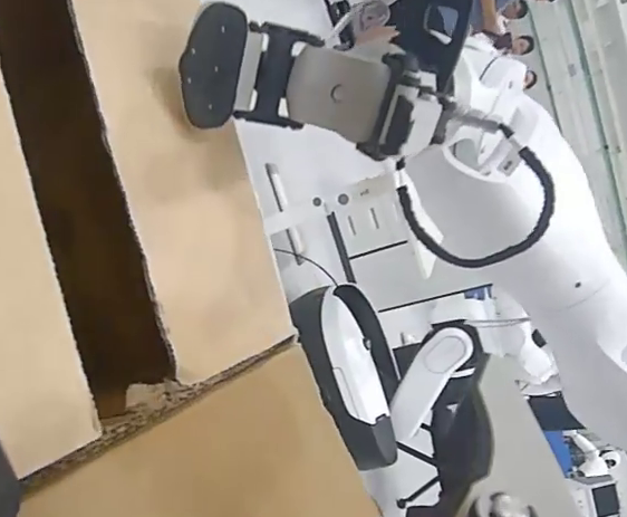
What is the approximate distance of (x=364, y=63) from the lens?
0.285 metres

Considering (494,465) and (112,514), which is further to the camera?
(112,514)

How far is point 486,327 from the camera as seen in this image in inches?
76.45

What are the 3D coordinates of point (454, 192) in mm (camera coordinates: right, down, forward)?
(93, -43, 389)

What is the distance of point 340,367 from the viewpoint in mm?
1863

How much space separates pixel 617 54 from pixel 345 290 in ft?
17.550

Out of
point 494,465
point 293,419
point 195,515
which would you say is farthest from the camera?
point 293,419

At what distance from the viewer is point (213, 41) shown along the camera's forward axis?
0.875ft

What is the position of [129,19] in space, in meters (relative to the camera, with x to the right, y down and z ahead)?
(-0.086, -0.113, 0.254)

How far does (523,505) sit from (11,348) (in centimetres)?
12.9

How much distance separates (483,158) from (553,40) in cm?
646.9

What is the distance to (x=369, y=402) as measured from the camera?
6.378 ft

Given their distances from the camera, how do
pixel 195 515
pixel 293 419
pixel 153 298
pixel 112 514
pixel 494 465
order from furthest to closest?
1. pixel 293 419
2. pixel 153 298
3. pixel 195 515
4. pixel 112 514
5. pixel 494 465

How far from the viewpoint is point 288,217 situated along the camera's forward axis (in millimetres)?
1749

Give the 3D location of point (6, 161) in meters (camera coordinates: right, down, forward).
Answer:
(-0.094, -0.031, 0.155)

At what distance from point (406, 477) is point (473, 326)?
5.068 feet

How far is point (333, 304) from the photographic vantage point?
2000 mm

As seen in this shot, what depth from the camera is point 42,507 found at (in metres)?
0.125

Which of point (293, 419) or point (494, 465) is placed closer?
point (494, 465)

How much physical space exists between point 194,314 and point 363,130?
0.131 metres

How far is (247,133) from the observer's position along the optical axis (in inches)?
97.77

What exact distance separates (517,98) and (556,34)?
6.454 m
